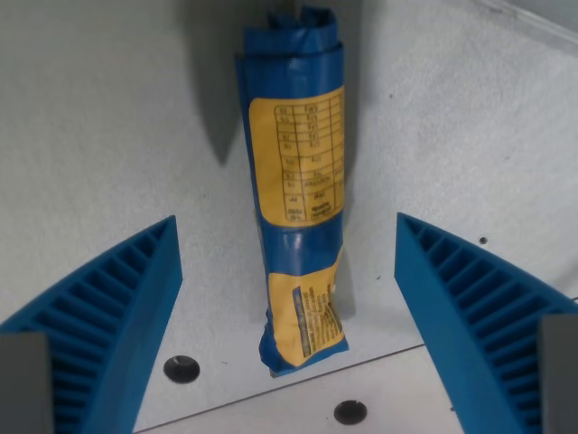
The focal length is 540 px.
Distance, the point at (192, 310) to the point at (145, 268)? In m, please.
approx. 0.139 meters
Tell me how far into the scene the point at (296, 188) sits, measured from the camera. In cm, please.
approx. 19.8 centimeters
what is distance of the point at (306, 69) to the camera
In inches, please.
approx. 7.0 inches
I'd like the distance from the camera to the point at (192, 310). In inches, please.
approx. 10.4 inches
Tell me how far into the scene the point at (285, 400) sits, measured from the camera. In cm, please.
approx. 29.4 centimeters
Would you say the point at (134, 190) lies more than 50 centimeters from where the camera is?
no
